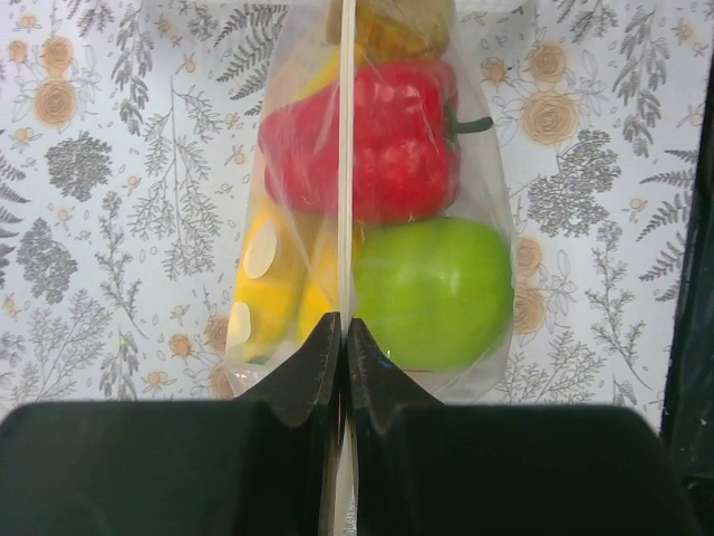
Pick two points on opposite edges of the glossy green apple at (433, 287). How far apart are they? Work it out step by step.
Physical size ≈ 6.5 cm
Edge pixels: (430, 220), (438, 370)
Size in the image = √((438 − 430)² + (370 − 220)²) = 150 px
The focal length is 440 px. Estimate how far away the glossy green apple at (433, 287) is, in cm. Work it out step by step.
Distance from the camera = focal length × physical size / size in the image = 440 × 6.5 / 150 = 19.1 cm
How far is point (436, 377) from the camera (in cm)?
19.3
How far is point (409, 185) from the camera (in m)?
0.177
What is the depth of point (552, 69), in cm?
32.7
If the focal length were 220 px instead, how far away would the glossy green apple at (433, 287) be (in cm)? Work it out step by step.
Distance from the camera = focal length × physical size / size in the image = 220 × 6.5 / 150 = 9.5 cm
